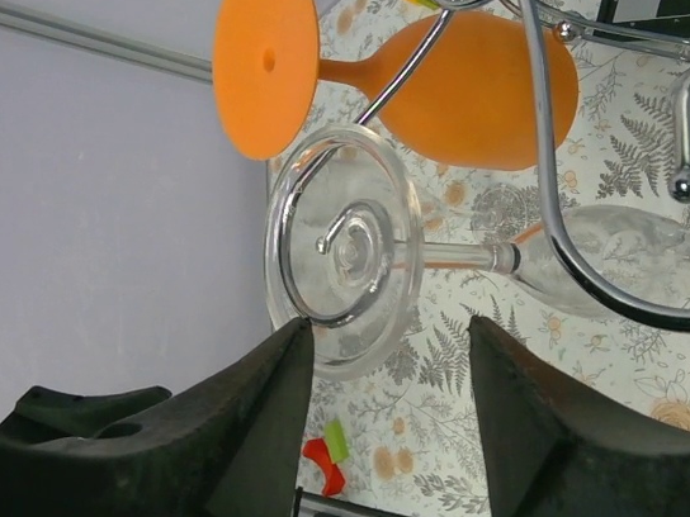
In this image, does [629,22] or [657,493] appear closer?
[657,493]

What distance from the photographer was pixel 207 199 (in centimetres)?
98.8

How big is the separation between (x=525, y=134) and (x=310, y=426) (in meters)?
0.623

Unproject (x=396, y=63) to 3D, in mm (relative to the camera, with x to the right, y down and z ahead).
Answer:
(23, -85, 238)

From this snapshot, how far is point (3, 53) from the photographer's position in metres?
0.844

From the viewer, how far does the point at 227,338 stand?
96.6 cm

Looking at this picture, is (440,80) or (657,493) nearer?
(657,493)

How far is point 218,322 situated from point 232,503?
35.79 inches

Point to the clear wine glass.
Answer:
(345, 248)

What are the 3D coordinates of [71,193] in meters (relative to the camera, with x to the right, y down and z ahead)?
(-0.411, -0.099, 0.865)

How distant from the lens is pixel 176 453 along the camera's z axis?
63mm

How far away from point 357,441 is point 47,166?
0.607 m

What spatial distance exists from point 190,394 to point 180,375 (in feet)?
2.838

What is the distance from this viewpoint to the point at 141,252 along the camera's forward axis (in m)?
0.908

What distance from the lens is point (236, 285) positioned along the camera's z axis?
99.1 cm

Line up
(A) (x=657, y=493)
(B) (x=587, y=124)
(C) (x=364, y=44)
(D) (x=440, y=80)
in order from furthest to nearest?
(C) (x=364, y=44)
(B) (x=587, y=124)
(D) (x=440, y=80)
(A) (x=657, y=493)

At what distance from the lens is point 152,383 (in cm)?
88.5

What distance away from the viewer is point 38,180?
2.766 ft
